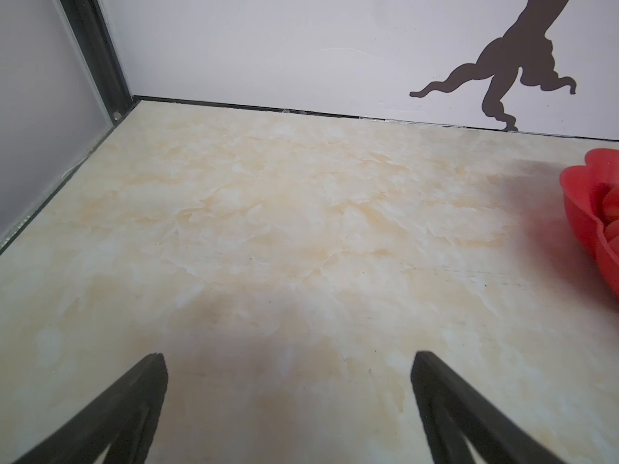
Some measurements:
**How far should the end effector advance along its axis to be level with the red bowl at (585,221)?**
0.124 m

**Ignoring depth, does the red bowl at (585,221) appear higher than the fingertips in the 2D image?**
yes

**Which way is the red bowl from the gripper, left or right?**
right

